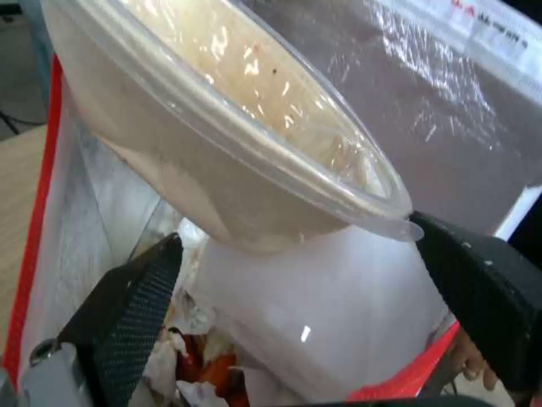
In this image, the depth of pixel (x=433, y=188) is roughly 11.1 inches.
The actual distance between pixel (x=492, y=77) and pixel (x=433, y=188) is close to 3.4 inches.
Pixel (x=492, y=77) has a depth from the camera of 9.5 inches.
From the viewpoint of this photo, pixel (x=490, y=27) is 9.2 inches away.
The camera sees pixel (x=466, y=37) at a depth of 9.6 inches.
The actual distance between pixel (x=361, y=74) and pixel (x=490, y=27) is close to 4.2 inches.
